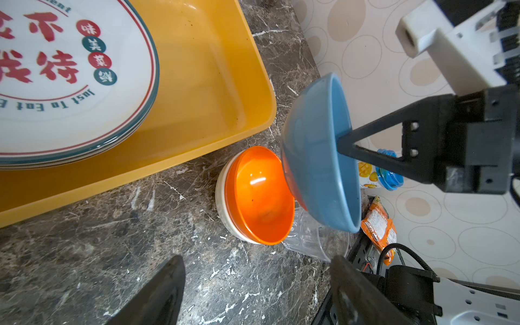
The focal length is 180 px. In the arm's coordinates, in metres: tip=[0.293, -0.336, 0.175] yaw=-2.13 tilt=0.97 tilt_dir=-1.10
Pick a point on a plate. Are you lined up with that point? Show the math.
Plate: at (80, 61)
Where the gripper would land if it went straight down: (173, 246)
Error right in the image ≈ -0.115 m
Error up in the image ≈ 0.164 m
Image right, in the arm's axes = (cos(yaw), sin(yaw)) = (cos(-2.13), sin(-2.13)) = (-0.531, -0.848)
Image up, in the arm's axes = (-sin(yaw), cos(yaw)) = (0.848, -0.531)
Move = error right × image right + error up × image up = -0.115 × (-0.531, -0.848) + 0.164 × (0.848, -0.531) = (0.200, 0.010) m
New position = tip + move = (0.293, -0.336) + (0.200, 0.010) = (0.493, -0.326) m
Length of the move = √(0.200² + 0.010²) = 0.200 m
Lined up (within 0.02 m)? 0.200 ≥ 0.02, so no
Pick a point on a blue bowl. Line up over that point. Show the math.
Blue bowl: at (322, 174)
Where the gripper would land if it went straight down: (173, 246)
Error right in the image ≈ 0.030 m
Error up in the image ≈ 0.046 m
Image right, in the arm's axes = (cos(yaw), sin(yaw)) = (cos(-2.13), sin(-2.13)) = (-0.531, -0.848)
Image up, in the arm's axes = (-sin(yaw), cos(yaw)) = (0.848, -0.531)
Move = error right × image right + error up × image up = 0.030 × (-0.531, -0.848) + 0.046 × (0.848, -0.531) = (0.023, -0.050) m
New position = tip + move = (0.293, -0.336) + (0.023, -0.050) = (0.316, -0.386) m
Length of the move = √(0.023² + (-0.050)²) = 0.055 m
Lined up already (within 0.02 m)? 0.055 ≥ 0.02, so no
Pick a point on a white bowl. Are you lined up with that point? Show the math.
White bowl: at (224, 217)
Where the gripper would land if it went straight down: (173, 246)
Error right in the image ≈ 0.036 m
Error up in the image ≈ 0.029 m
Image right, in the arm's axes = (cos(yaw), sin(yaw)) = (cos(-2.13), sin(-2.13)) = (-0.531, -0.848)
Image up, in the arm's axes = (-sin(yaw), cos(yaw)) = (0.848, -0.531)
Move = error right × image right + error up × image up = 0.036 × (-0.531, -0.848) + 0.029 × (0.848, -0.531) = (0.005, -0.046) m
New position = tip + move = (0.293, -0.336) + (0.005, -0.046) = (0.298, -0.382) m
Length of the move = √(0.005² + (-0.046)²) = 0.046 m
Lined up (within 0.02 m)? 0.046 ≥ 0.02, so no
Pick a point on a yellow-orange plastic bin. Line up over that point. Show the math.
Yellow-orange plastic bin: at (215, 102)
Where the gripper would land if it went straight down: (173, 246)
Error right in the image ≈ 0.036 m
Error up in the image ≈ 0.199 m
Image right, in the arm's axes = (cos(yaw), sin(yaw)) = (cos(-2.13), sin(-2.13)) = (-0.531, -0.848)
Image up, in the arm's axes = (-sin(yaw), cos(yaw)) = (0.848, -0.531)
Move = error right × image right + error up × image up = 0.036 × (-0.531, -0.848) + 0.199 × (0.848, -0.531) = (0.150, -0.136) m
New position = tip + move = (0.293, -0.336) + (0.150, -0.136) = (0.443, -0.472) m
Length of the move = √(0.150² + (-0.136)²) = 0.202 m
Lined up already (within 0.02 m)? 0.202 ≥ 0.02, so no
